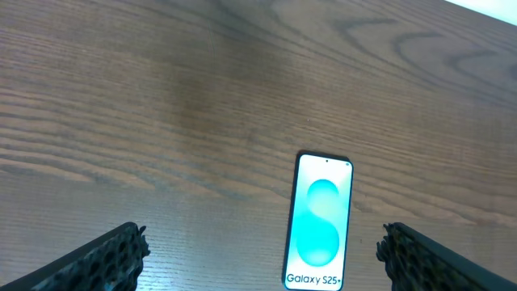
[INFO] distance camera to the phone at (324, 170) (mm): 319
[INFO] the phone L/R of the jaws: right
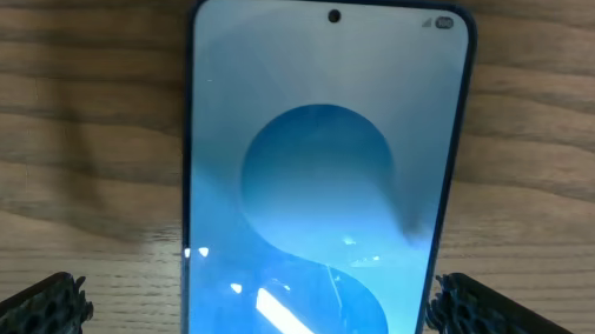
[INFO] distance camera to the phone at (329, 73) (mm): 98
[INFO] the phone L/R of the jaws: right
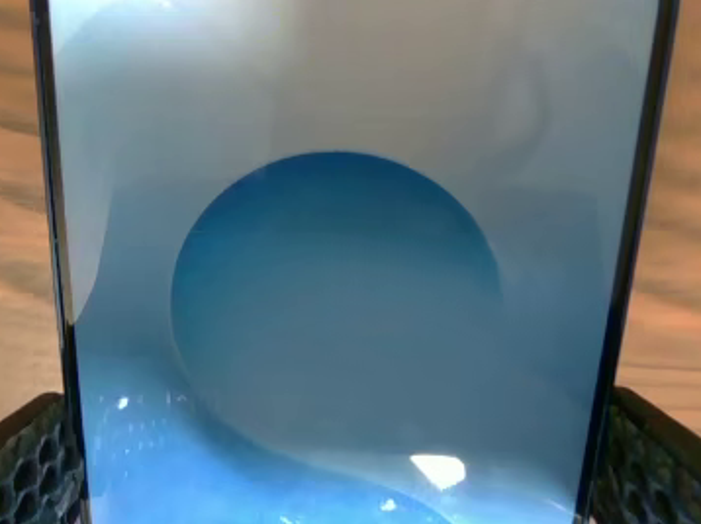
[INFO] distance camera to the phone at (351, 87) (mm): 75
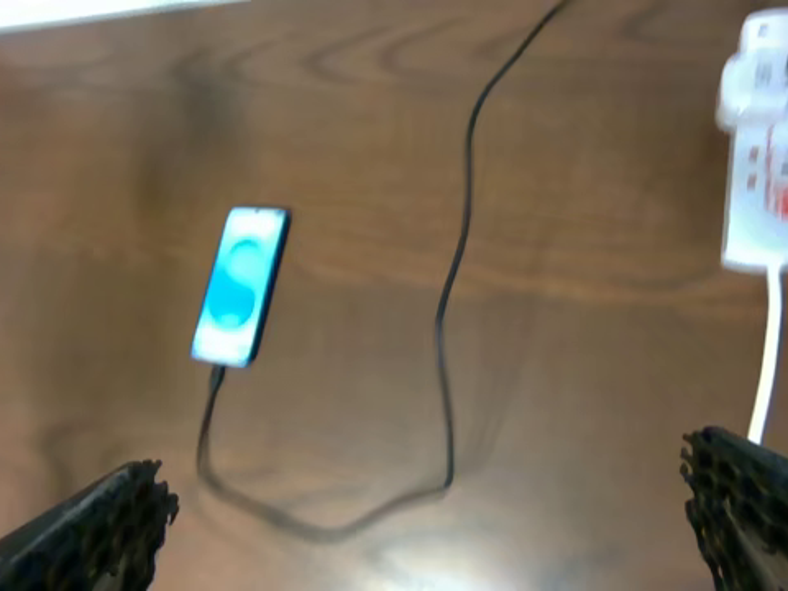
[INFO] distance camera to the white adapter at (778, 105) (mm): 365
